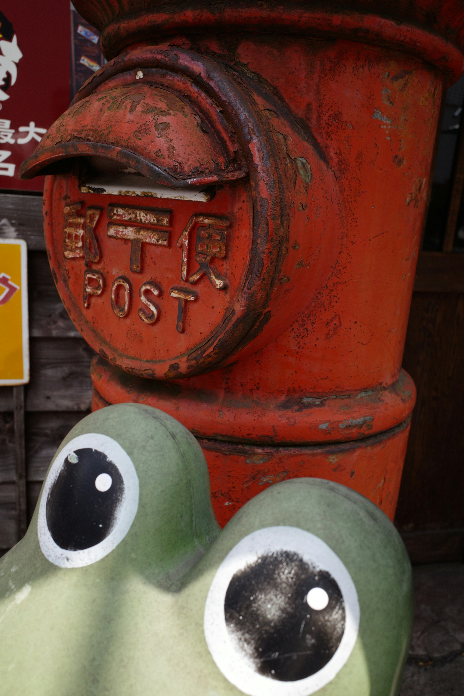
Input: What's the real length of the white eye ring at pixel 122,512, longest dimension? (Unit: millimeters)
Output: 114 millimeters, roughly.
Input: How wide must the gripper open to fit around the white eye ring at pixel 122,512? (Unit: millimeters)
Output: Close to 80 millimeters.
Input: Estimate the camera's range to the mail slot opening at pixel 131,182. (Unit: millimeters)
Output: It's roughly 789 millimeters from the lens.
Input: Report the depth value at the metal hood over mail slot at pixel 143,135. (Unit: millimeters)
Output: Estimated at 688 millimeters.
